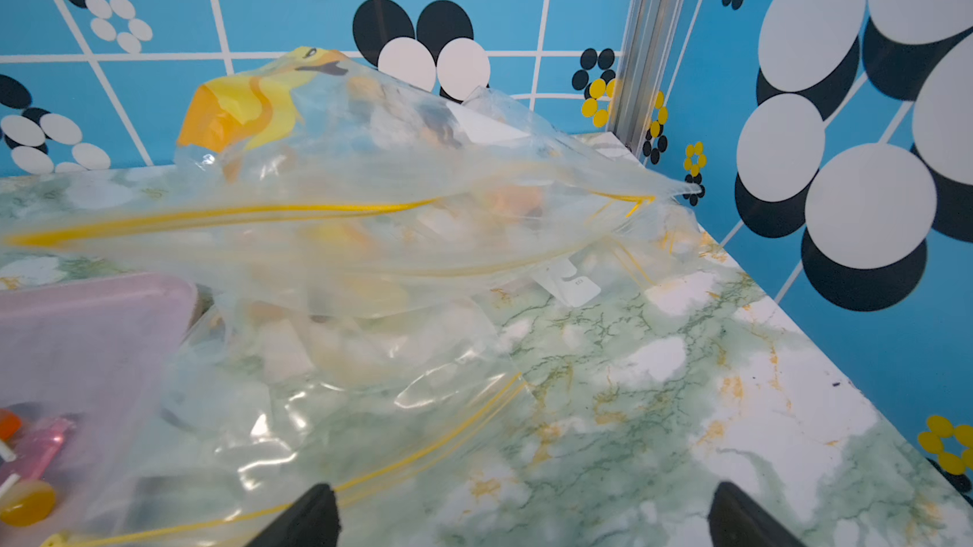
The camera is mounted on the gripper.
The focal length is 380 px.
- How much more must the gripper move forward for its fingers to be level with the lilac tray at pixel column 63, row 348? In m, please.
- 0.102 m.
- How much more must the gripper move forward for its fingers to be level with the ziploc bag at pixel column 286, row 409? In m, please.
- 0.082 m.
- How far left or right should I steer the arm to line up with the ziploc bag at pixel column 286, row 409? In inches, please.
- 4.5 in to the left.
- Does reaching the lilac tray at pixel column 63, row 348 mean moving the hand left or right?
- Pretty sure it's left.
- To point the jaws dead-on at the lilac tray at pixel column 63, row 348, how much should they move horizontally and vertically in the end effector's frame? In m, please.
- Move 0.237 m to the left and 0.030 m down.
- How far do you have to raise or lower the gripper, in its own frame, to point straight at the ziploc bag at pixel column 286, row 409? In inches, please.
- The gripper's vertical error to the ziploc bag at pixel column 286, row 409, expressed in its own frame, is 1.9 in down.
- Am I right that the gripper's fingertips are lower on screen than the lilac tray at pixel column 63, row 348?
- Yes.
